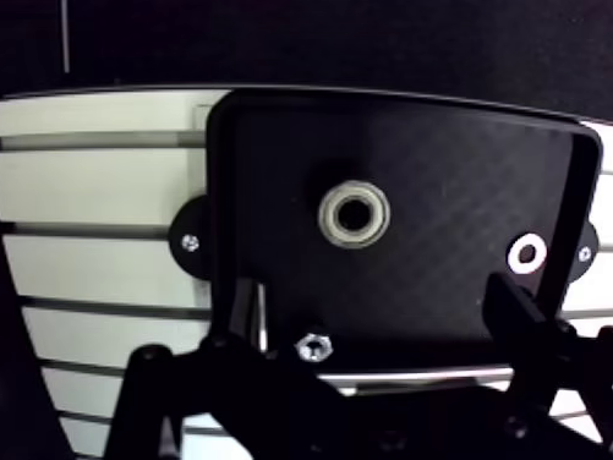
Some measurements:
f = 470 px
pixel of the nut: column 316, row 345
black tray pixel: column 449, row 159
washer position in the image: column 526, row 255
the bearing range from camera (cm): 22.7
